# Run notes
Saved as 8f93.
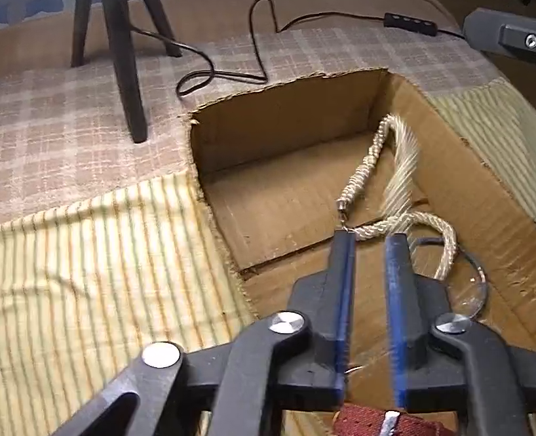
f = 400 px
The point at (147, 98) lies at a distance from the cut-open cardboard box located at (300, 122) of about 0.145 m.
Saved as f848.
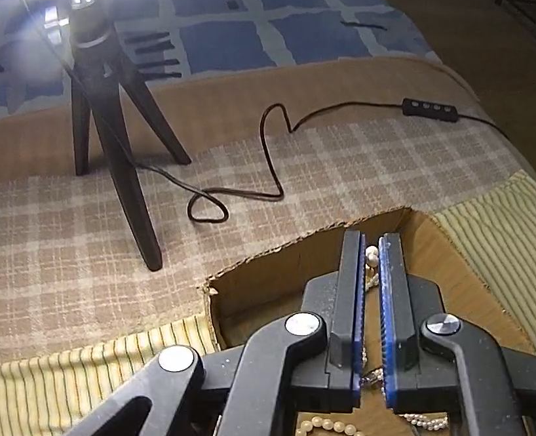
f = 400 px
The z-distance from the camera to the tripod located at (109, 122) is 0.247 m.
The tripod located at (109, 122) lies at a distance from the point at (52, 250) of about 0.138 m.
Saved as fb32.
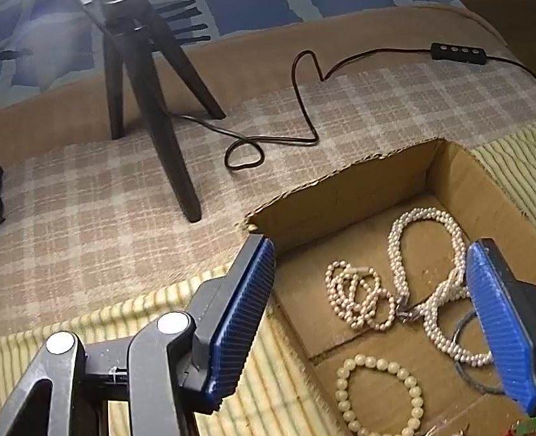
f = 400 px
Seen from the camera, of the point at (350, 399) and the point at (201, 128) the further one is the point at (201, 128).
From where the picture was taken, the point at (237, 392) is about 0.253 m away.
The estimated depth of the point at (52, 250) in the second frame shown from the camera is 0.311 m.
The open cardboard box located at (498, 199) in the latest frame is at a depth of 0.249 m.
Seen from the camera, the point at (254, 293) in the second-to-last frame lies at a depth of 0.279 m.
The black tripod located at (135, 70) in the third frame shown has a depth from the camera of 0.248 m.
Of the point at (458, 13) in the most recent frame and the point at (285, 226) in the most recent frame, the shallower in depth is the point at (285, 226) in the most recent frame.
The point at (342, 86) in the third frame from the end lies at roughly 0.280 m from the camera.
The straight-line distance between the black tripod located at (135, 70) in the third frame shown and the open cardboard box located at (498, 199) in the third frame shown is 0.265 m.
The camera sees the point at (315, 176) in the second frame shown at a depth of 0.378 m.
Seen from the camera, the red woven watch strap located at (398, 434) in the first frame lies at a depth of 0.155 m.
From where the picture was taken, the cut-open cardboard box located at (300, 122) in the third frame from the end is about 0.289 m away.
